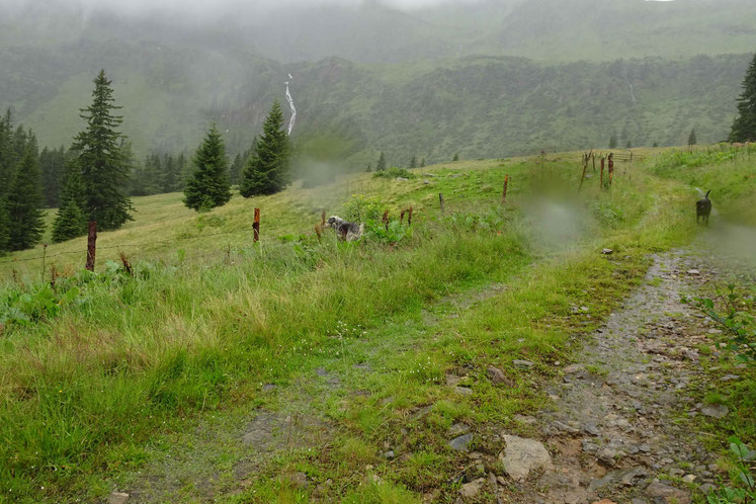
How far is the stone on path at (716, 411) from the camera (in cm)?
389.6
